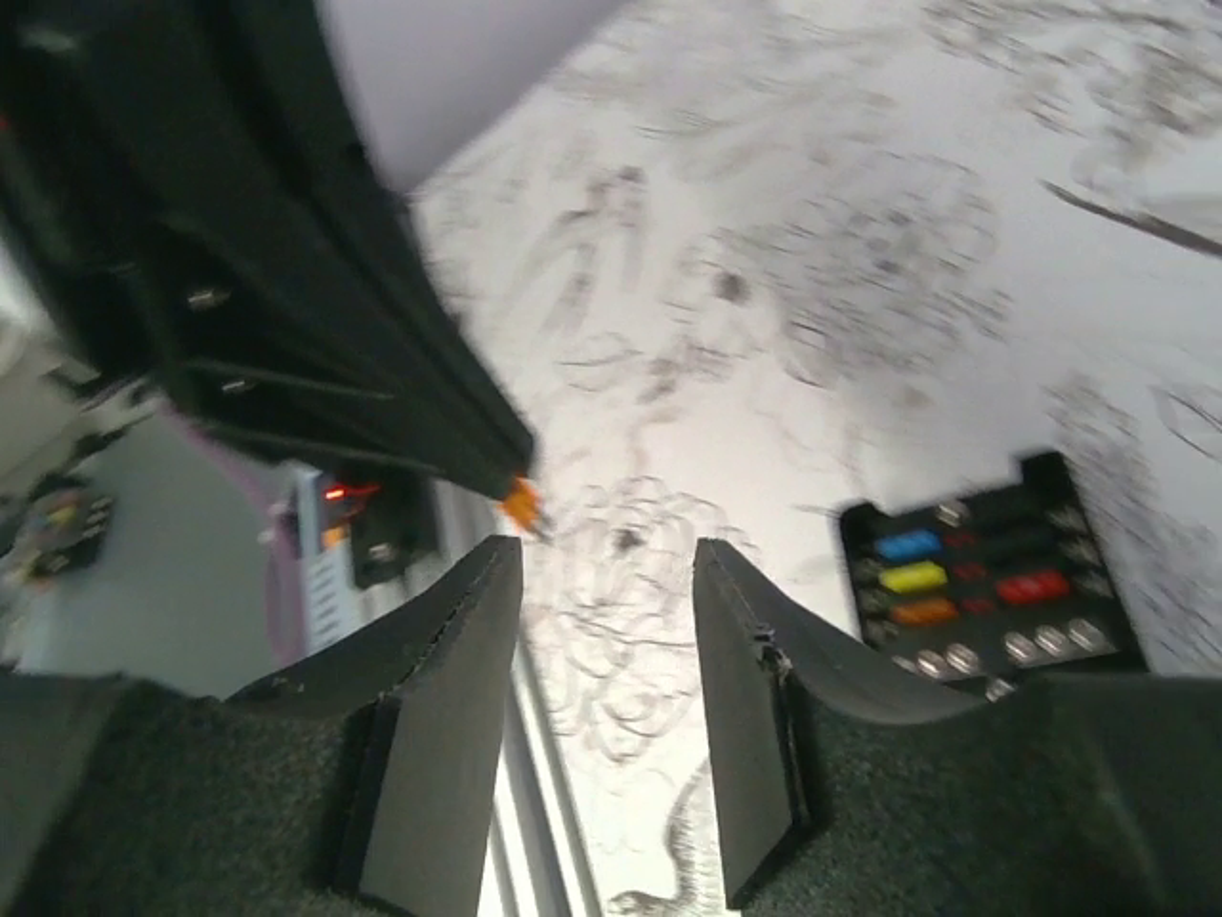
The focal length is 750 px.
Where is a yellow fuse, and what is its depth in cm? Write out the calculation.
Position in the image: (913, 577)
Opposite edges: (881, 584), (945, 571)
Apparent size = sqrt((945 - 881)**2 + (584 - 571)**2) = 65 px
True size ~ 2.3 cm
Distance = focal length * true size / apparent size = 750 * 2.3 / 65 = 26.5 cm
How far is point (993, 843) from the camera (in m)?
0.040
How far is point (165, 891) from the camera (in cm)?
4.0
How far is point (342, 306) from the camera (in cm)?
15.7
